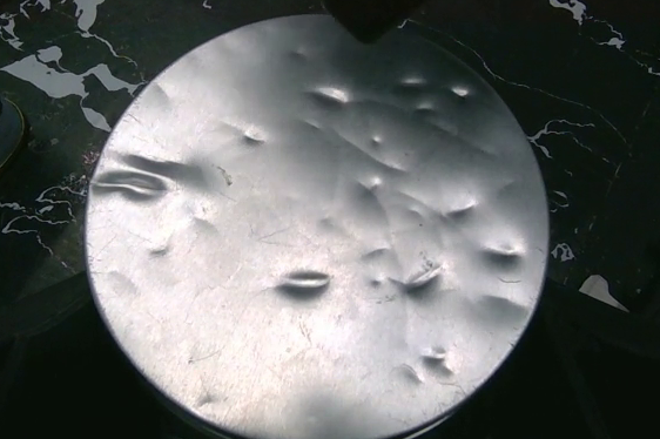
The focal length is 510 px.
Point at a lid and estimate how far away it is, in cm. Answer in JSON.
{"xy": [318, 222], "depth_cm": 8.7}
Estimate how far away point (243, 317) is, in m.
0.081
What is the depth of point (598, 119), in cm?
17.8
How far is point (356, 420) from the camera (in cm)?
7.4
